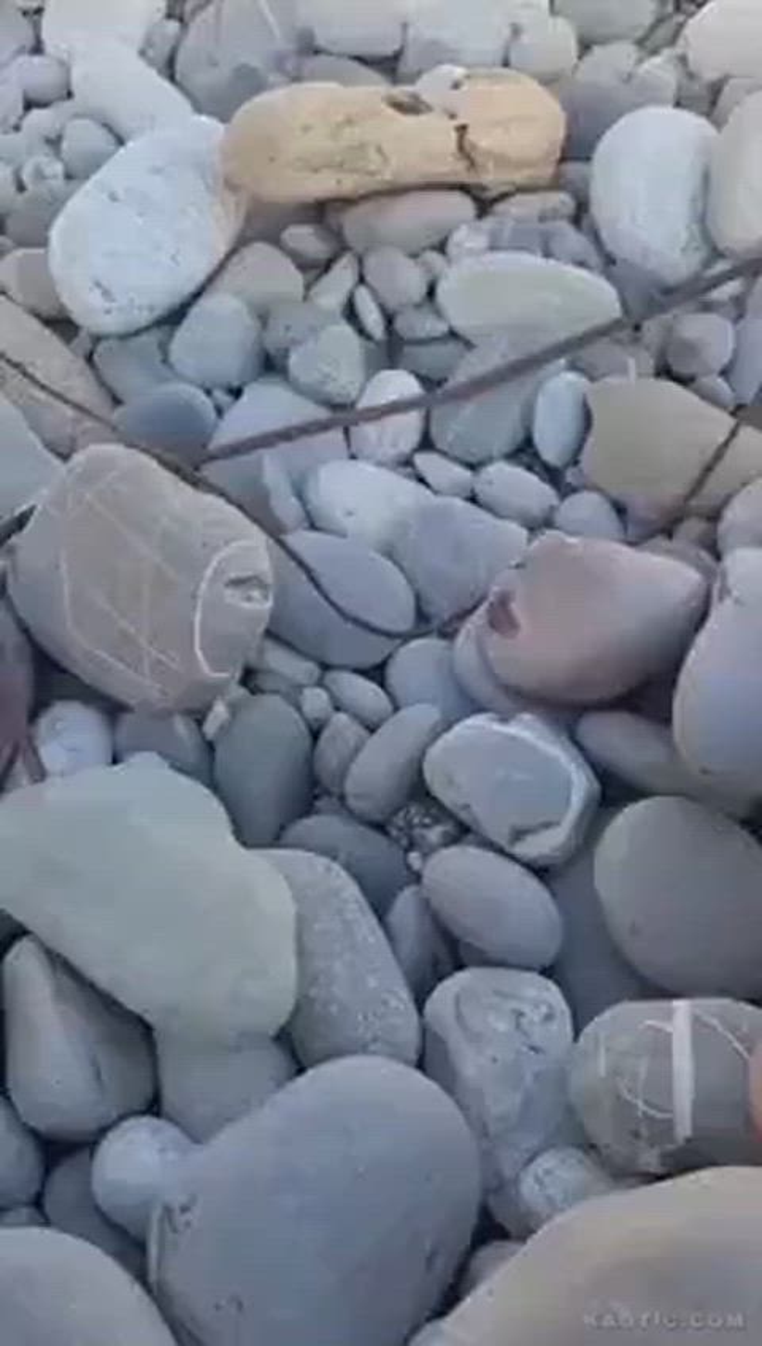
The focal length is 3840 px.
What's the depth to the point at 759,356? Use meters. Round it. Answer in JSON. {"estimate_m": 2.5}
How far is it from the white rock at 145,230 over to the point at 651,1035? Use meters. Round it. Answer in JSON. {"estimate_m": 0.8}
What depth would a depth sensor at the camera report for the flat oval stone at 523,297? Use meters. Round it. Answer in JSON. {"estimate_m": 2.5}
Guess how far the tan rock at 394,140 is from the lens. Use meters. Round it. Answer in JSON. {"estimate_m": 2.5}
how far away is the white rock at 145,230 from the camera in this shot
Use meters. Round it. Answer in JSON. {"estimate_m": 2.5}
